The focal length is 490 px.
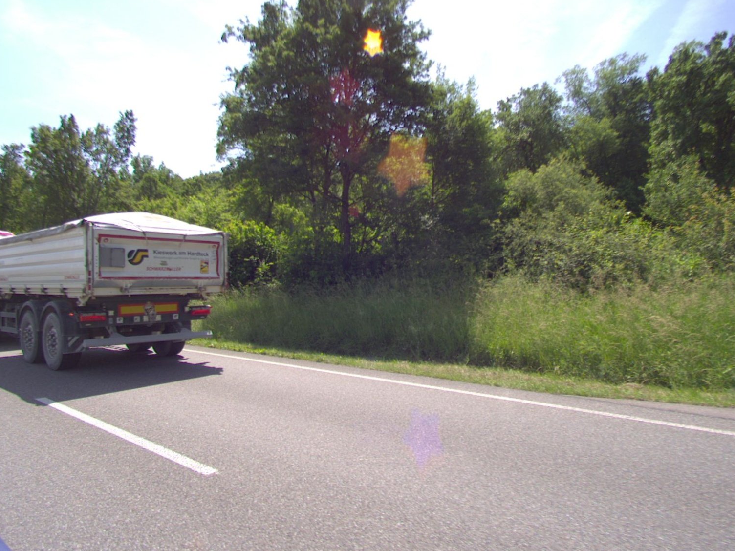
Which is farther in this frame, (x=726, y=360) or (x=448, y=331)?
(x=448, y=331)

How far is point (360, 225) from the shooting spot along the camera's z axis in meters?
21.0

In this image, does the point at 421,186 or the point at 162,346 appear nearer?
the point at 162,346

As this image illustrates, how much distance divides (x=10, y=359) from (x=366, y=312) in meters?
8.30

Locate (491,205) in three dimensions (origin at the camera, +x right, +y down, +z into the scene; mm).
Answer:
(4383, -2393, 17368)

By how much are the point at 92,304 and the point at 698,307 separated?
11009 millimetres

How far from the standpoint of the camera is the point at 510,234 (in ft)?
49.4

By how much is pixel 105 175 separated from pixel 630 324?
50.6 meters

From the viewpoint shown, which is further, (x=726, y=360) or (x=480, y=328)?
(x=480, y=328)

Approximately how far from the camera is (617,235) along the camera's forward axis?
40.8 feet

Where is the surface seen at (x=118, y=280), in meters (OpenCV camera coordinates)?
(-3.55, 0.06, 6.89)

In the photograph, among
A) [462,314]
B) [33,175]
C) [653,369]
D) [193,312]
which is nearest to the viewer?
[193,312]

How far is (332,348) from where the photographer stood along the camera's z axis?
1329 cm

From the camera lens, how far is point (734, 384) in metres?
7.98

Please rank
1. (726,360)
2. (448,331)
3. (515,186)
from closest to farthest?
(726,360) < (448,331) < (515,186)

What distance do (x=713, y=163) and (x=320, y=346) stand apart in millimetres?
29829

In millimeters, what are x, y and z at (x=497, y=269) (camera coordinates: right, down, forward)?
(4028, -161, 15173)

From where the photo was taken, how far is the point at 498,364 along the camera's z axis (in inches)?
414

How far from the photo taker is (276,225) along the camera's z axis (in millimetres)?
8284

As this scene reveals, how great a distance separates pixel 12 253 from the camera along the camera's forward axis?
10.9 meters

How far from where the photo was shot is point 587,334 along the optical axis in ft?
32.3

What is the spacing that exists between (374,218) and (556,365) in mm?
11376

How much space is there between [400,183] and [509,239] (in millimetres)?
6066
